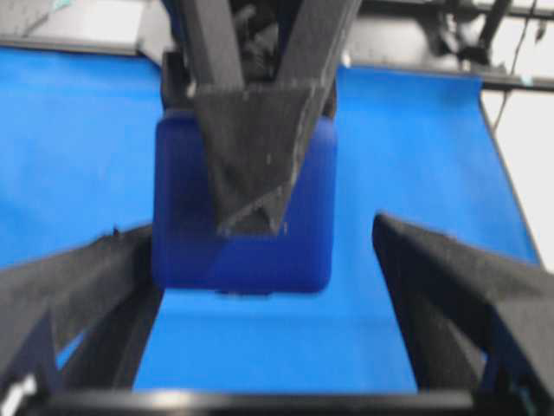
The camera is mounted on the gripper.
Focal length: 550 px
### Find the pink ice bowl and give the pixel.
Not visible.

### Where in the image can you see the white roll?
Not found.

